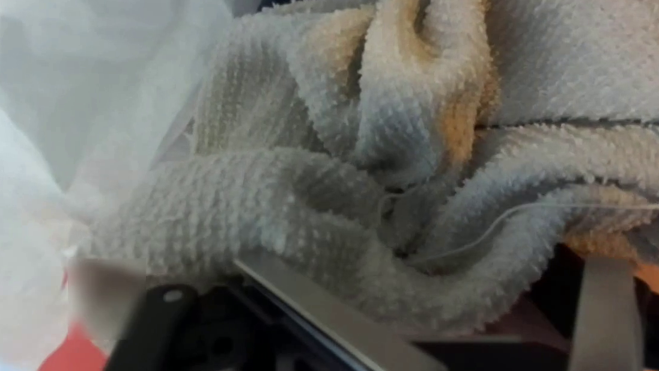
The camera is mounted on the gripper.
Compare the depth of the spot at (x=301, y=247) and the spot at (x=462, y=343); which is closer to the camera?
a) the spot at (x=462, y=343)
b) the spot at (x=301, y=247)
a
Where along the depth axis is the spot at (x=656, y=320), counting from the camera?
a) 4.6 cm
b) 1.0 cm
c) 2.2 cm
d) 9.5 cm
d
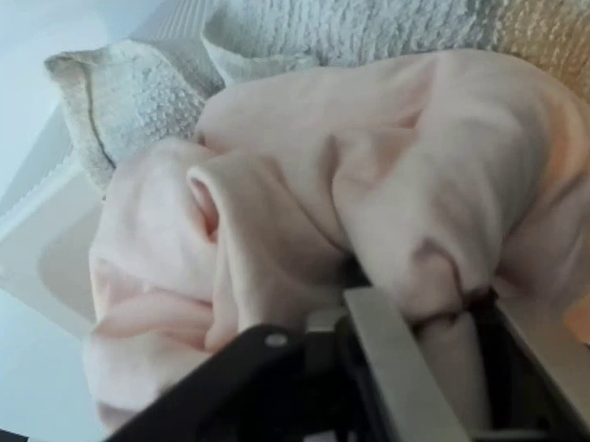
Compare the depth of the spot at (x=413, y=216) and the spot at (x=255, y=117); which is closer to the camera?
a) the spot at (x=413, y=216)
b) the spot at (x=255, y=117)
a
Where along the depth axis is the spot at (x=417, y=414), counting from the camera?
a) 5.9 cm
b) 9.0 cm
b
